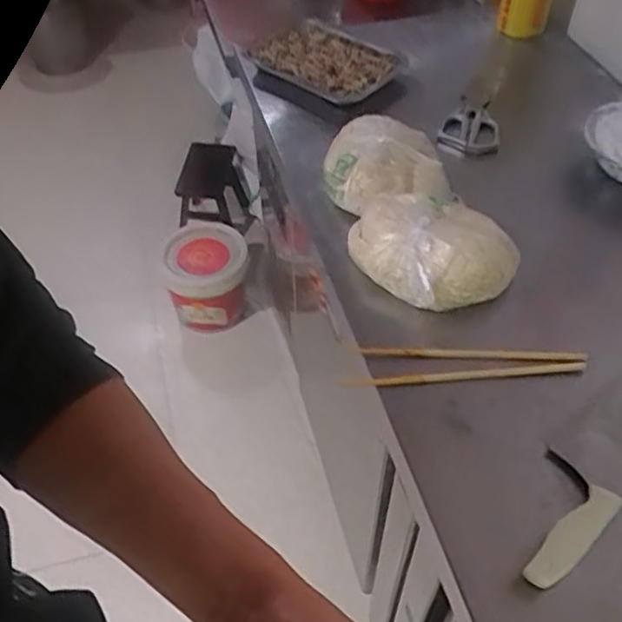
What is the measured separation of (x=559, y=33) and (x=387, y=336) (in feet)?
1.604

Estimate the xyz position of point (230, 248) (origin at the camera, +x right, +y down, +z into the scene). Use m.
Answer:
(-0.199, -0.154, 1.630)

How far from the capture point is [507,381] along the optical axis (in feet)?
2.326

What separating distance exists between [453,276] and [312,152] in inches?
11.76

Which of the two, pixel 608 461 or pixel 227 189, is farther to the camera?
pixel 227 189

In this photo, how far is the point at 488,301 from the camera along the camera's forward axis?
741mm

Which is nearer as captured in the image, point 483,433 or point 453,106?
point 483,433

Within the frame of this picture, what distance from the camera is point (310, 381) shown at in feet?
4.411

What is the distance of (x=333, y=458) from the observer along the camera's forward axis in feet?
4.182

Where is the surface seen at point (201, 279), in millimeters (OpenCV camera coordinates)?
(-268, -77, 1607)

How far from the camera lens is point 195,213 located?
6.054 feet

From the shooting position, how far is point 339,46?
3.403ft

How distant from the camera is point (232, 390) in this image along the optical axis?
68.19 inches

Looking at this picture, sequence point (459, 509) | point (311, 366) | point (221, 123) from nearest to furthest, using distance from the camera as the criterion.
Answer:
point (459, 509) → point (311, 366) → point (221, 123)

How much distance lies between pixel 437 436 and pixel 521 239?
287mm

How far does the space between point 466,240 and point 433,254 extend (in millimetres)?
47

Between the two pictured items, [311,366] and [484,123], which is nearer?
[484,123]

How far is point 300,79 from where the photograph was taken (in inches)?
39.64

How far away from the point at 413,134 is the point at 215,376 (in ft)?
3.503

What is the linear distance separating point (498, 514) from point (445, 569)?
0.072 meters

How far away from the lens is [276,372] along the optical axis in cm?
168.4

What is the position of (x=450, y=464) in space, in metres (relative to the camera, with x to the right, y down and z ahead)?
(0.137, 0.150, 0.646)

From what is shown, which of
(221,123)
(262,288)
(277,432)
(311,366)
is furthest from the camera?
(221,123)
